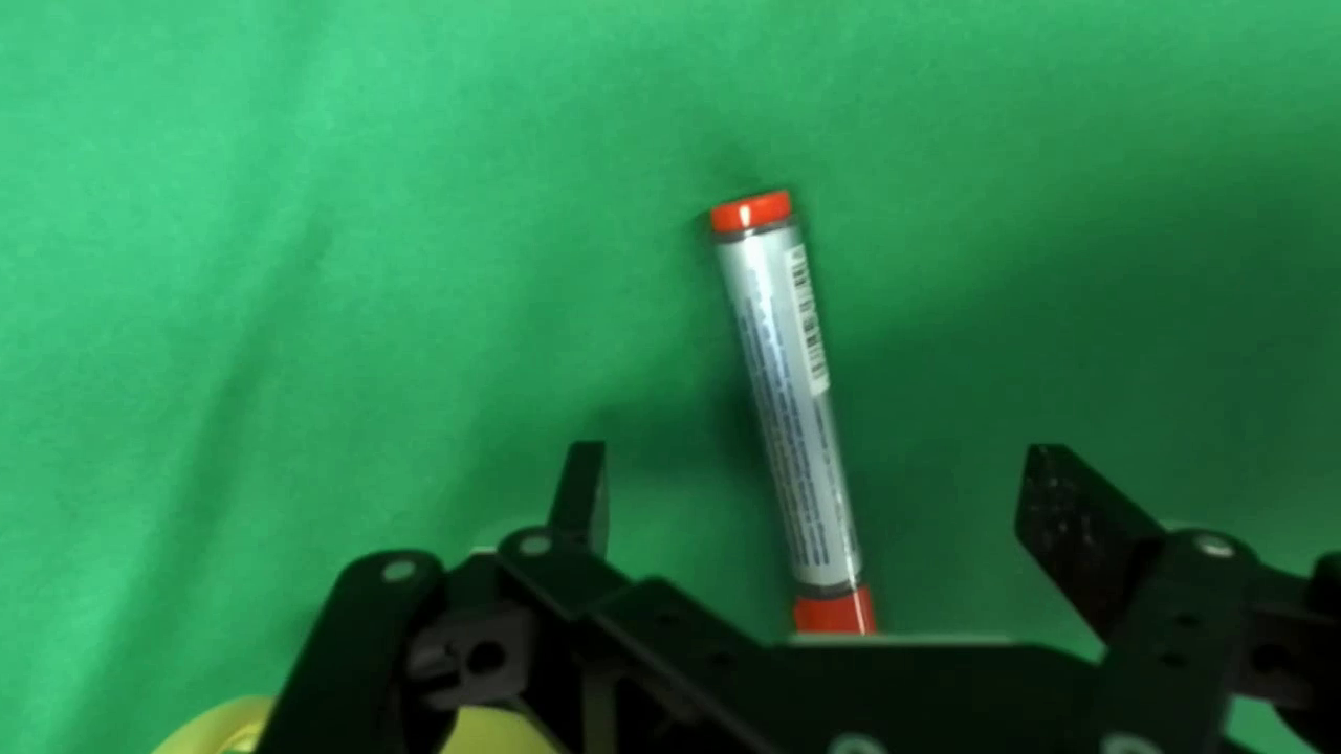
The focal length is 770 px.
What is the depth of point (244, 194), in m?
0.158
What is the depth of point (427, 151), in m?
0.160
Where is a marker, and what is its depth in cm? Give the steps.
Position in the image: (791, 407)
Opposite edges: (760, 425), (831, 410)
Apparent size = √((831 - 760)² + (425 - 410)²) = 73 px
Real size ≈ 1.6 cm
Distance from the camera = focal length × real size / apparent size = 770 × 1.6 / 73 = 16.9 cm
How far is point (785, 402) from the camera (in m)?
0.165
